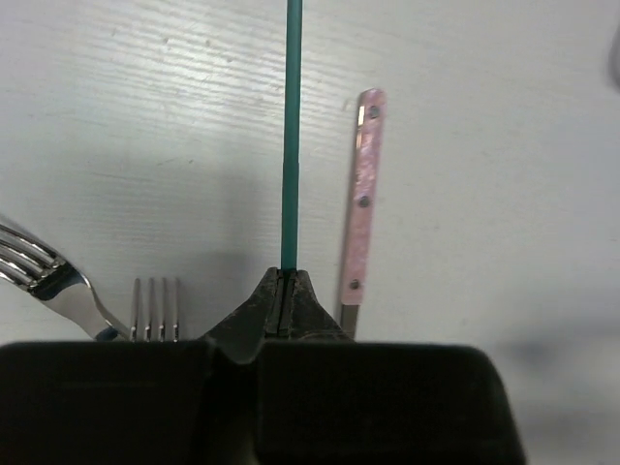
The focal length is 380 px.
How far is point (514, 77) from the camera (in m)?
0.214
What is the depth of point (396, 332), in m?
0.237
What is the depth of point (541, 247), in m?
0.249
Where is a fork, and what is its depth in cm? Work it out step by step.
Position in the image: (31, 265)
Opposite edges: (47, 306), (73, 266)
Span in the image = √((73 - 47)² + (306 - 266)²) = 48 px
True span ≈ 2.4 cm
Distance = focal length · true span / span in the image = 380 · 2.4 / 48 = 19.0 cm
